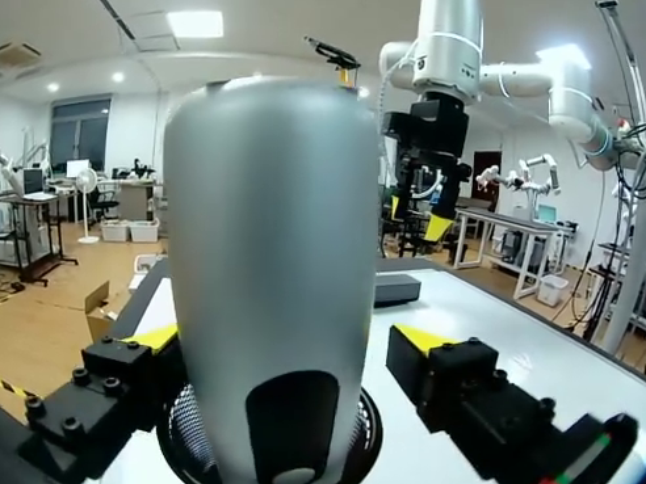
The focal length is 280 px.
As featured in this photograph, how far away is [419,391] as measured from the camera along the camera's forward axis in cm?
8.1

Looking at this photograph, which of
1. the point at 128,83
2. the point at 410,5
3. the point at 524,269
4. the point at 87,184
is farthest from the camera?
the point at 128,83

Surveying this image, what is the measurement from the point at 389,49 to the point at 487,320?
505 millimetres

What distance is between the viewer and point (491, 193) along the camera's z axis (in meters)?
5.433

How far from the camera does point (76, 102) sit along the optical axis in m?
3.343

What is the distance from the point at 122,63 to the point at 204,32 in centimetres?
154.4

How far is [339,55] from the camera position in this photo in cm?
128.6

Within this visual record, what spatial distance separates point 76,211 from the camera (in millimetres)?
3389

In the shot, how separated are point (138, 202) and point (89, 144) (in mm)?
2409

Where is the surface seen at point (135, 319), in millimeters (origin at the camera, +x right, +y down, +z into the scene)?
(-228, 100, 278)

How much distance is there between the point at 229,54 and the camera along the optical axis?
2.905 metres

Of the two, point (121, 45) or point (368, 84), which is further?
point (368, 84)

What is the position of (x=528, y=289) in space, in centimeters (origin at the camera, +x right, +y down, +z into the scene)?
(230.6, 54.6, 244.2)

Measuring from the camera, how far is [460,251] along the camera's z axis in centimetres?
325.9

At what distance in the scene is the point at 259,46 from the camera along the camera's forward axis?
2.833m

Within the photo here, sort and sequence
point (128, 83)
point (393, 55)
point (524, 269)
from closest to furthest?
point (393, 55)
point (524, 269)
point (128, 83)

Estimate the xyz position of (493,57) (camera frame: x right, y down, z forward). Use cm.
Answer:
(208.0, -210.3, 225.7)

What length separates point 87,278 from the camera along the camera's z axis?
176.3 centimetres

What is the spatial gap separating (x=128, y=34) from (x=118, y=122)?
8.464 ft

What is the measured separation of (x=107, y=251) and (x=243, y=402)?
11.287 ft

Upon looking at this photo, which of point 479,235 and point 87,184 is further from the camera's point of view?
point 479,235

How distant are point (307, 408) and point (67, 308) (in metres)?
2.171

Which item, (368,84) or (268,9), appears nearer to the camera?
(268,9)
